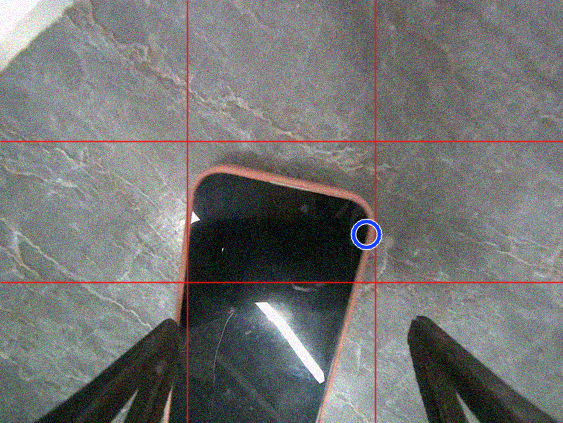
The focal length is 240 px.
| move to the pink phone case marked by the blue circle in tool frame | right by 1.2 in / up by 1.3 in / forward by 0.8 in |
